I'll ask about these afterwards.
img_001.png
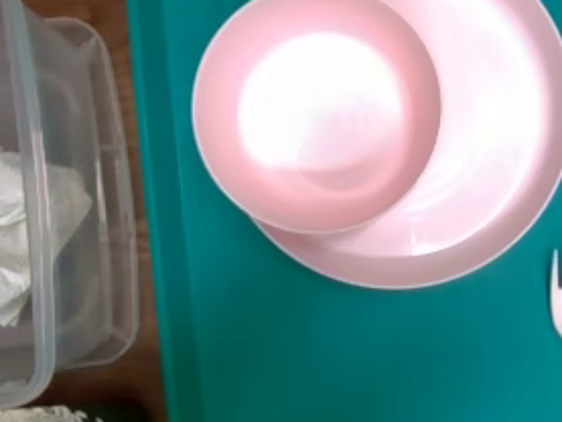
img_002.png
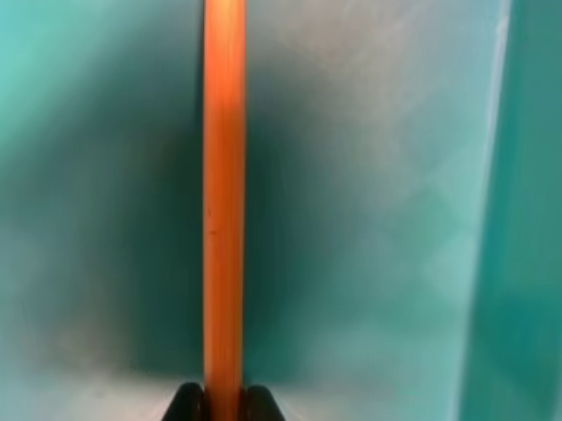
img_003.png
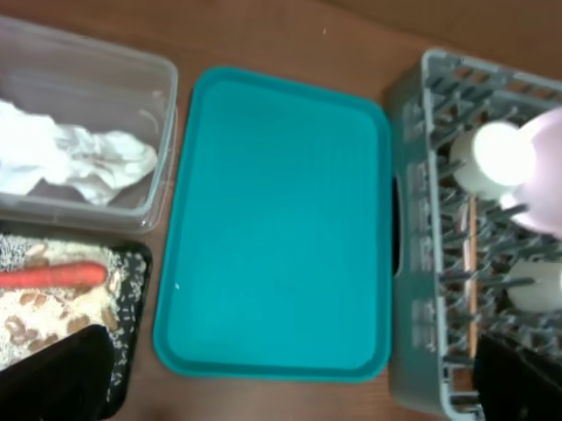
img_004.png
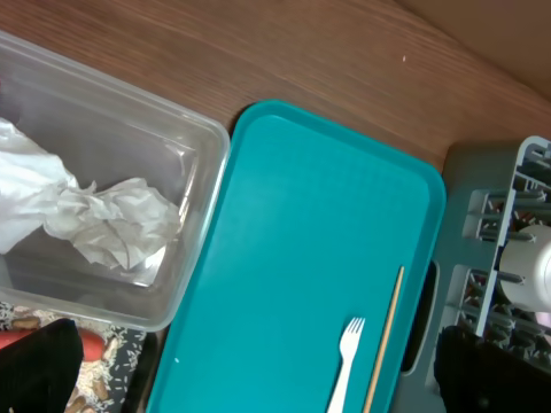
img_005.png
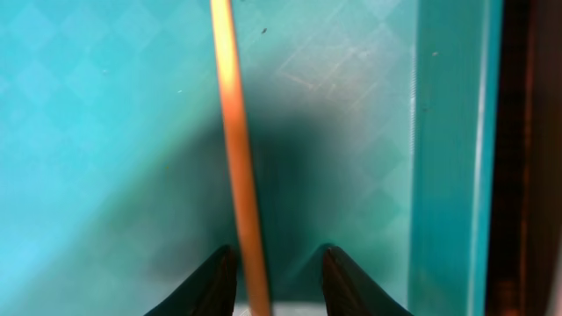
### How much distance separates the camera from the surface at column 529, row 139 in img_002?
9.7cm

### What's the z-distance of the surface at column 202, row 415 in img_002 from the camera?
8.3cm

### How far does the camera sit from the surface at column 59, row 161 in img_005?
9.8cm

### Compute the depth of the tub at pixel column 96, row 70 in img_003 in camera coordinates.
46.5cm

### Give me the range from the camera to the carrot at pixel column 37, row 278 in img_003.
42.6cm

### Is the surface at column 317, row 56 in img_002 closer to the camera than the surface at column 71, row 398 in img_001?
yes

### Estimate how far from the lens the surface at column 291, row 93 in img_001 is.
36.5cm

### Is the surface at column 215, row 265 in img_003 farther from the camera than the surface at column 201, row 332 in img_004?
yes

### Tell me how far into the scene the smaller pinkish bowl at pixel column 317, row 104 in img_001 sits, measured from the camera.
36.3cm

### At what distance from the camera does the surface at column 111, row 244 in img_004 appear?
33.2cm

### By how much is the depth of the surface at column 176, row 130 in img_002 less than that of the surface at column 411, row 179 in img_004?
41.3cm

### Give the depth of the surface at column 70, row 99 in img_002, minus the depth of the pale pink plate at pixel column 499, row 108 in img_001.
-25.5cm

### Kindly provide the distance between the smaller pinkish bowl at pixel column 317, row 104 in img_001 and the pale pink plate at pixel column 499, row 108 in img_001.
9.9cm

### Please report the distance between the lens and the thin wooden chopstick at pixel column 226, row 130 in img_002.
9.3cm

